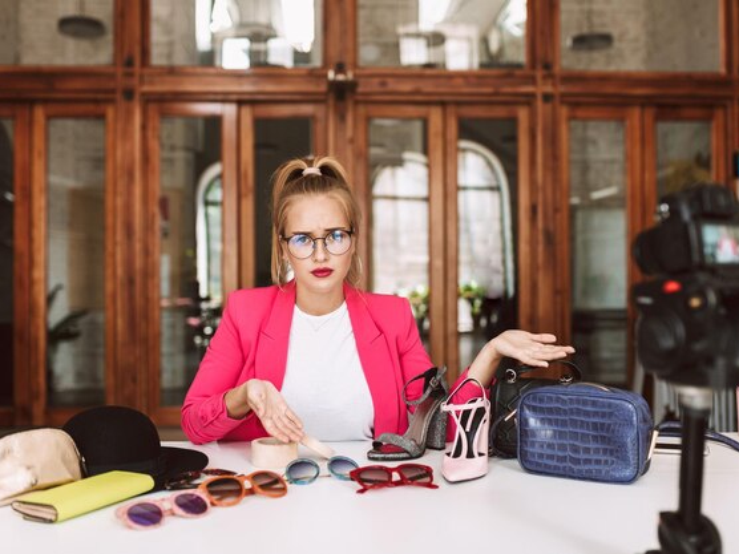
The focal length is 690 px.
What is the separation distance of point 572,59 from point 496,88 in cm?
55

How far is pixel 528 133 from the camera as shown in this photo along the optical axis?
4.35 m

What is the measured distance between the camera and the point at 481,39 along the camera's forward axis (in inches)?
170

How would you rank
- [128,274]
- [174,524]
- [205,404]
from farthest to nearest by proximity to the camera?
[128,274] > [205,404] > [174,524]

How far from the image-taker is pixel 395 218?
4.35 meters

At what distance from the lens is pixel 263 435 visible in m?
1.76

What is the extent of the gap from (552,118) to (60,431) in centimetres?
374

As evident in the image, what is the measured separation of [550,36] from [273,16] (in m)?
1.74

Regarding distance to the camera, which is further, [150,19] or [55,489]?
[150,19]

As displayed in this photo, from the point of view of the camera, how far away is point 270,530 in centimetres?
102

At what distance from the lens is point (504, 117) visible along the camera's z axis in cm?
436

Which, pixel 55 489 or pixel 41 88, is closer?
pixel 55 489

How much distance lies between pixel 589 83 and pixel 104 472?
393cm

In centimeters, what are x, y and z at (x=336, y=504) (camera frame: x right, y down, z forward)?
(-5, 37, 114)

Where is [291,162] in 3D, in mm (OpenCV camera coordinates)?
(-222, -327, 1987)

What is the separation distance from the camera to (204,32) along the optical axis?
431cm

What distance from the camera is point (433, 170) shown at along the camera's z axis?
14.2ft

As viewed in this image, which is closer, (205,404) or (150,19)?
(205,404)

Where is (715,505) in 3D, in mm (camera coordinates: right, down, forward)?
(567, 375, 1123)

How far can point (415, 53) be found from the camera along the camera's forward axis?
14.2 feet

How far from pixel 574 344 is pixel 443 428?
3096 millimetres

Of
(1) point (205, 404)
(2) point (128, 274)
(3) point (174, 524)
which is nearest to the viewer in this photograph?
(3) point (174, 524)

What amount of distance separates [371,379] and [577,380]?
0.66 metres
